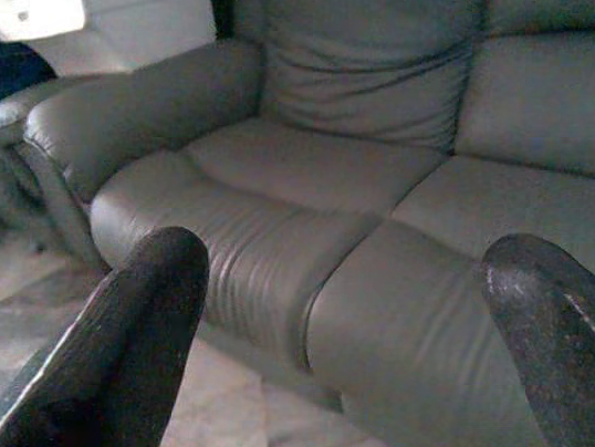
Q: camera to the surface at (325, 417) distance pls
[a] 91.0 centimetres
[b] 57.9 centimetres
[c] 143.2 centimetres
[d] 36.8 centimetres
A: a
Q: Where along the depth axis is the surface at (25, 188), counting from the camera?
[a] 120.1 centimetres
[b] 243.8 centimetres
A: a
Q: Which of the two, the surface at (362, 432) or the surface at (588, 398), is further from the camera?
[a] the surface at (362, 432)
[b] the surface at (588, 398)
A: a
Q: What margin of depth does the surface at (244, 225) have over the surface at (437, 384)?
[a] 34.4 centimetres
[b] 24.0 centimetres
[c] 49.4 centimetres
A: b
Q: How far is the surface at (451, 383) from me, looking through this camera?
[a] 106.6 centimetres
[b] 227.2 centimetres
[c] 50.0 centimetres
[d] 23.5 centimetres
A: c
